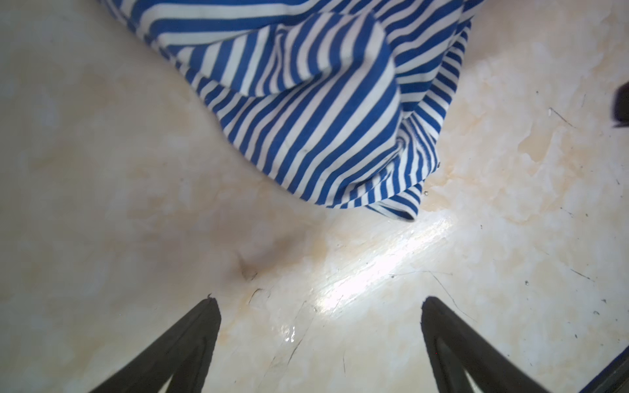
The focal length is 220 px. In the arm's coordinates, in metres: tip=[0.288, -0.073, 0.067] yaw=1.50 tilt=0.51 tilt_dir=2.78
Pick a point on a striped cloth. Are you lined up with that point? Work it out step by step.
Striped cloth: at (341, 138)
Going straight down, the gripper lands at: (300, 269)
Offset right in the image ≈ 0.016 m
Offset up in the image ≈ 0.075 m
Image right, in the arm's axes = (cos(yaw), sin(yaw)) = (cos(1.50), sin(1.50)) = (0.071, 0.997)
Image up, in the arm's axes = (-sin(yaw), cos(yaw)) = (-0.997, 0.071)
Move = offset right * image right + offset up * image up = 0.016 * (0.071, 0.997) + 0.075 * (-0.997, 0.071) = (-0.074, 0.021) m
New position = tip + move = (0.288, -0.073) + (-0.074, 0.021) = (0.214, -0.052) m
Distance to move = sqrt((-0.074)^2 + 0.021^2) = 0.077 m
Lined up (within 0.02 m)? 0.077 >= 0.02, so no
